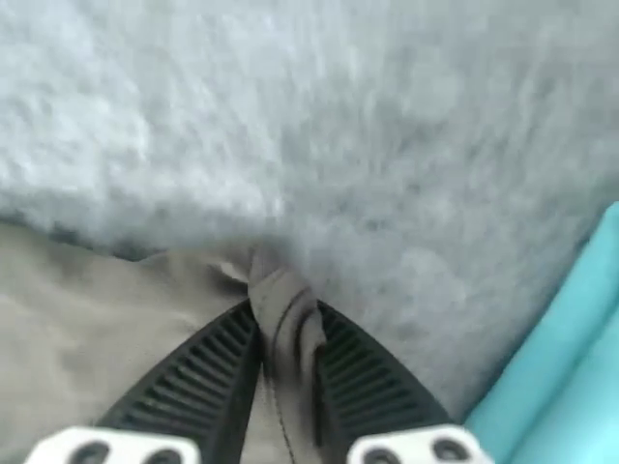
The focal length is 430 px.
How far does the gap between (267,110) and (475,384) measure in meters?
0.11

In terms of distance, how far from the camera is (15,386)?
0.453 feet

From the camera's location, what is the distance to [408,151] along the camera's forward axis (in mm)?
105

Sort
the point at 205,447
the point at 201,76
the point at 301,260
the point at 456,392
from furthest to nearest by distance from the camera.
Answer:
the point at 456,392 > the point at 301,260 > the point at 201,76 > the point at 205,447

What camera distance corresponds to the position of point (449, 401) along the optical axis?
5.83 inches

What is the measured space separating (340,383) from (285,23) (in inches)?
3.08

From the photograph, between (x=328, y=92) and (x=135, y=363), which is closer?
(x=328, y=92)

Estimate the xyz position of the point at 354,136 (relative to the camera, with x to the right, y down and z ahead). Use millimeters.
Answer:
(8, -23, 104)

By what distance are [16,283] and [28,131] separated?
0.04 meters

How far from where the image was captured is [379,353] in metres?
0.10

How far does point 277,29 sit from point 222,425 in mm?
82

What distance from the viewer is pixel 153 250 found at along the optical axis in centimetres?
11.9

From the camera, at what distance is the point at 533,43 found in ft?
0.30

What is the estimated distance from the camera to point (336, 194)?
0.368 feet

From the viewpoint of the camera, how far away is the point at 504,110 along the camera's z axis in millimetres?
99

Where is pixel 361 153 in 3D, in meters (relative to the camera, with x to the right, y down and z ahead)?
(0.010, -0.019, 0.106)

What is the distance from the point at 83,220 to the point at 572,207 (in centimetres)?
12.9

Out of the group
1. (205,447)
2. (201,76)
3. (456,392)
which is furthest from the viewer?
(456,392)

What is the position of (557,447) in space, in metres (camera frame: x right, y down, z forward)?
(0.062, 0.056, 0.113)

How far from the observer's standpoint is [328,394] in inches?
3.65

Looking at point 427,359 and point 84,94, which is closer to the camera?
point 84,94

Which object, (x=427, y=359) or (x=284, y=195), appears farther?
(x=427, y=359)
